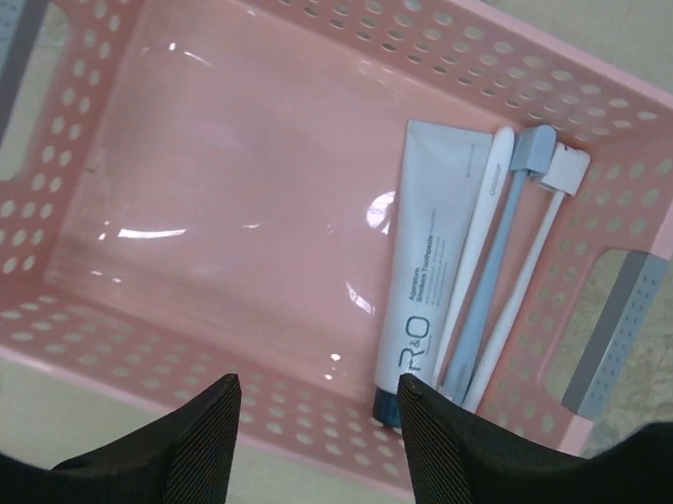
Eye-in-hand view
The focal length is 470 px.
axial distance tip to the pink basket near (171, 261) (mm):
120
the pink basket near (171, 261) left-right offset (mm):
left 87
